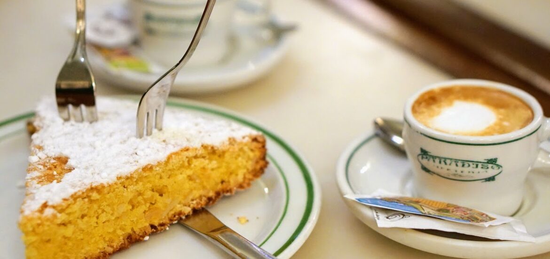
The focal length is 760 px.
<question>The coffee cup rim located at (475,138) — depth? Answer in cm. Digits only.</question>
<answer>36.9</answer>
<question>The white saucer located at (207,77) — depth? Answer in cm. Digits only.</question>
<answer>51.7</answer>
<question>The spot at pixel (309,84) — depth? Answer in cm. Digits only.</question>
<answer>56.5</answer>
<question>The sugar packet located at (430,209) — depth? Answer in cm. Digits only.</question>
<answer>37.4</answer>
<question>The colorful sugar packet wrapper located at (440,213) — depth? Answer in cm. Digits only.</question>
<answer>37.0</answer>
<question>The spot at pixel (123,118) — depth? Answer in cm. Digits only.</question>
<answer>43.8</answer>
